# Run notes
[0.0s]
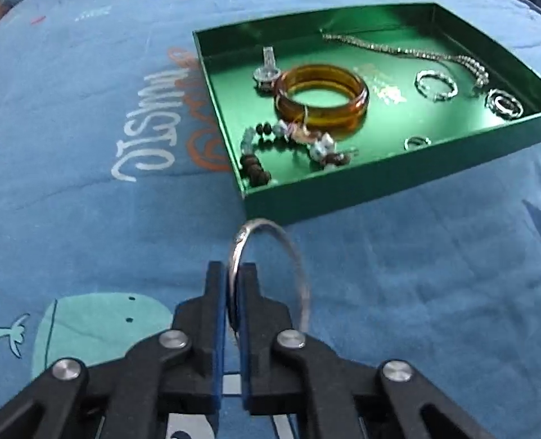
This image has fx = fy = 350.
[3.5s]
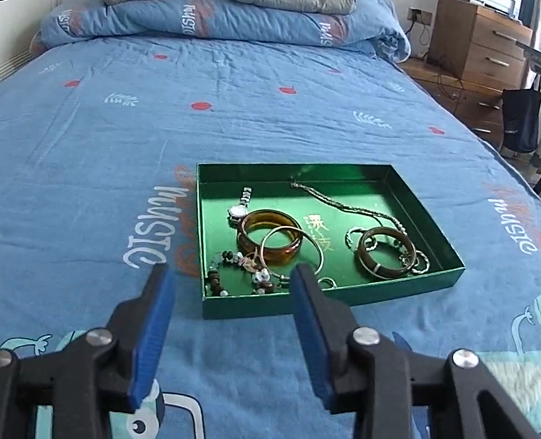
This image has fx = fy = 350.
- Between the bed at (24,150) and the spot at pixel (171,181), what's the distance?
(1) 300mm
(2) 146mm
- (1)
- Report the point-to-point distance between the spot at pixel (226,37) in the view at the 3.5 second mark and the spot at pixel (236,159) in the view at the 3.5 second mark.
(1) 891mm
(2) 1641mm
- (1)
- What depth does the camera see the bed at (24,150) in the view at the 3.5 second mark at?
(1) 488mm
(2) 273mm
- (1)
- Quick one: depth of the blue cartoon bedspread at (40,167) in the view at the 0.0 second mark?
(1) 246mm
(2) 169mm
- (1)
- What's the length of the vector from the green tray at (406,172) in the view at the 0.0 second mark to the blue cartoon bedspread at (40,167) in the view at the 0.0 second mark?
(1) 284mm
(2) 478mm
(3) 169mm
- (1)
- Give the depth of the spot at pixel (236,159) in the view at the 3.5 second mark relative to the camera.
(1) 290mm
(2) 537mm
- (2)
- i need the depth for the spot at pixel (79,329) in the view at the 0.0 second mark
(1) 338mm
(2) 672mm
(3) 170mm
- (3)
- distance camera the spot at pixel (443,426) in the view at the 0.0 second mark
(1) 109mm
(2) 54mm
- (2)
